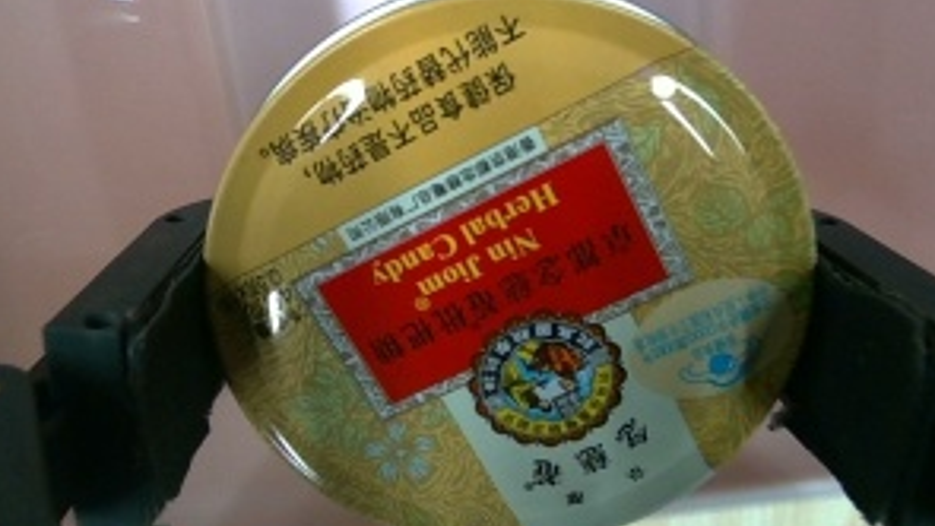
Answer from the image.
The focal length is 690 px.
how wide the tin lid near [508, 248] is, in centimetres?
6.1 centimetres
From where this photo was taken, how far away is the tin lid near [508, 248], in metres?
0.067 metres
